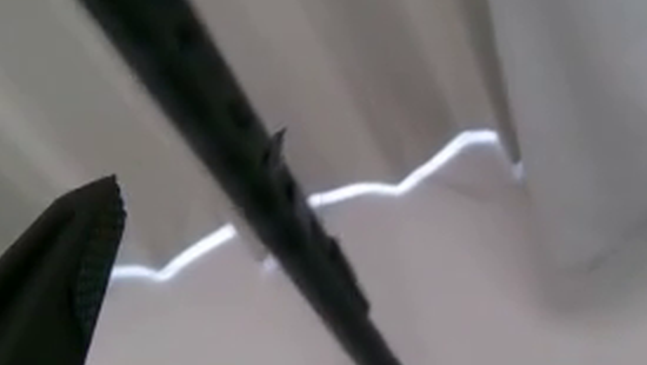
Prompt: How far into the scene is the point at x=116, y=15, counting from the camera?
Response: 28.5 cm

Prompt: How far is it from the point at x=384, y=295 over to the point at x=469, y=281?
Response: 11.9 cm

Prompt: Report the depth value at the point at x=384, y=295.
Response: 103.4 cm

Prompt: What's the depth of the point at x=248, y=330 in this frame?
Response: 108.9 cm

